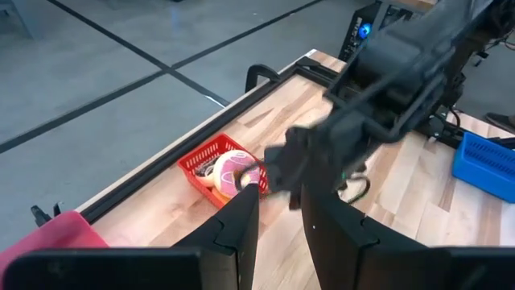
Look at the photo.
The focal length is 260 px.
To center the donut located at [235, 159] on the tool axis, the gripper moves 5.1 centimeters to the left and 11.5 centimeters down.
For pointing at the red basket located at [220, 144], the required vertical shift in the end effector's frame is down.
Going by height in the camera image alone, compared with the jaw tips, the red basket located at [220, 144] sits higher.
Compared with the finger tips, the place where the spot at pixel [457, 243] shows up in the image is lower.
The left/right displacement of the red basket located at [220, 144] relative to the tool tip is 8.6 centimeters to the left.
